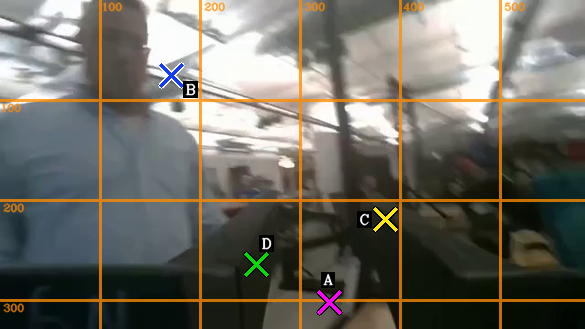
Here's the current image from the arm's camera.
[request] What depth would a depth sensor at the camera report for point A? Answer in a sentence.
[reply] From the lens, point A is about 80.0 cm away.
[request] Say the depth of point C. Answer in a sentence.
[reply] The camera is separated from point C by 9.1 cm.
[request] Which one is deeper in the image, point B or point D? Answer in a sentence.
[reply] Given point D and point B, the farther one from the lens is point B.
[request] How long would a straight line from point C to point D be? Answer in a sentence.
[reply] Point C and point D sit about 4.1 cm from each other.
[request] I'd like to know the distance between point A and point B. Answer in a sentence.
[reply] A string stretched from point A to point B would measure 273.3 cm.
